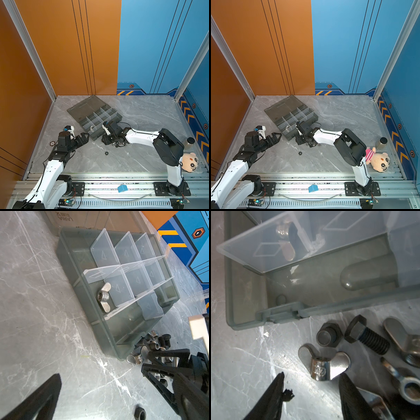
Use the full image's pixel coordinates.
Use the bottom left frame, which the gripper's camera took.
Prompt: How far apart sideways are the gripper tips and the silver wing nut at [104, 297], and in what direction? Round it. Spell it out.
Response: two centimetres left

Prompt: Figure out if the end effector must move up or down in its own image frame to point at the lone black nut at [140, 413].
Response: down

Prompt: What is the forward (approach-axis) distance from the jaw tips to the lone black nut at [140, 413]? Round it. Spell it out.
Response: six centimetres

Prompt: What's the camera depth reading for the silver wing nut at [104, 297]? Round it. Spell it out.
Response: twenty-one centimetres

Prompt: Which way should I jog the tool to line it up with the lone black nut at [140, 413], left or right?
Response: right

